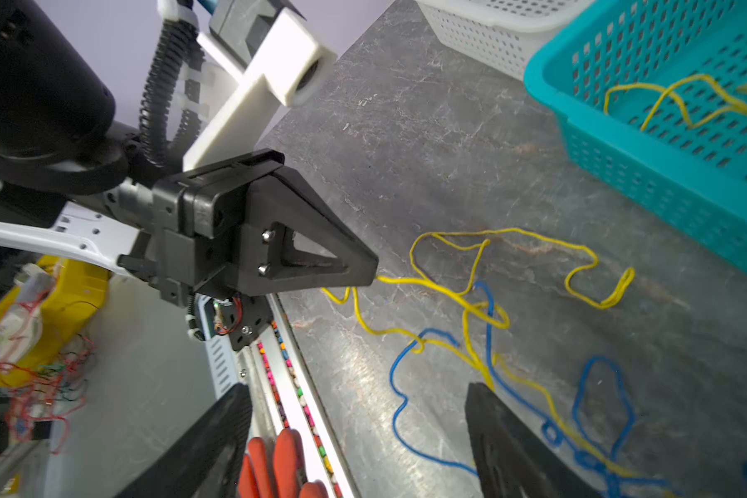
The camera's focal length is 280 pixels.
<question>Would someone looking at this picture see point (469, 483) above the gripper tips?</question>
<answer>No.</answer>
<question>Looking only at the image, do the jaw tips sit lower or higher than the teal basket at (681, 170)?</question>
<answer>Lower.</answer>
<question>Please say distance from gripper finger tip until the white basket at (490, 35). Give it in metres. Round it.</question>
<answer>Approx. 0.37 meters.</answer>
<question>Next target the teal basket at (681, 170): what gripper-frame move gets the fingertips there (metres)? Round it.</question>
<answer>Right 0.18 meters, up 0.05 meters and forward 0.09 meters.</answer>
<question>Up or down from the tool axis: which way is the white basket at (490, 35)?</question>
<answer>Up.</answer>
